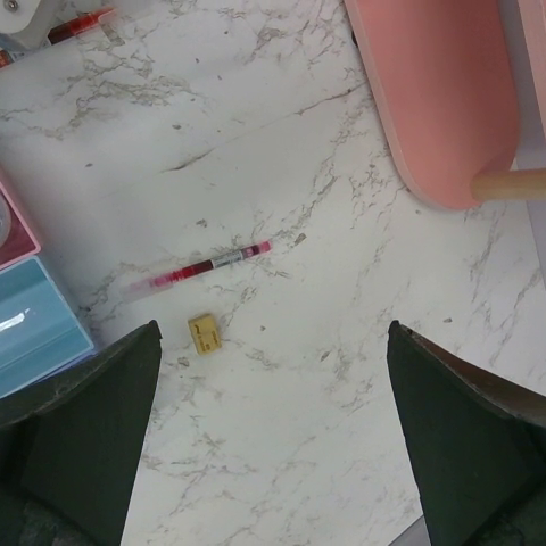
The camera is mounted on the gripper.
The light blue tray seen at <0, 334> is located 28.8 cm from the end effector's fingertips.
